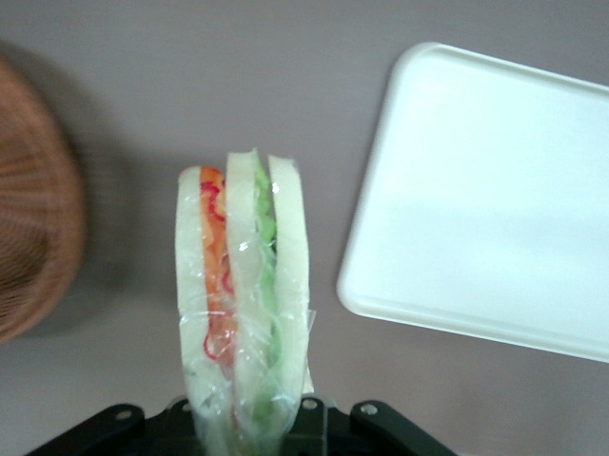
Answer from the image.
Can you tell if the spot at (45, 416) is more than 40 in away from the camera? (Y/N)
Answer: N.
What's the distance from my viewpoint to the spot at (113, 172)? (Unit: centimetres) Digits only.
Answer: 35.2
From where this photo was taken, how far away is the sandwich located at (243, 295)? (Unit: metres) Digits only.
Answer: 0.107
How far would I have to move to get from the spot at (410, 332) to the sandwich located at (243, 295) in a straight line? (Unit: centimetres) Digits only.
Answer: 33.9
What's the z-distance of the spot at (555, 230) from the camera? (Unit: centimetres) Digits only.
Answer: 38.1
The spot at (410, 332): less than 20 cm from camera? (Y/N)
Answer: N.
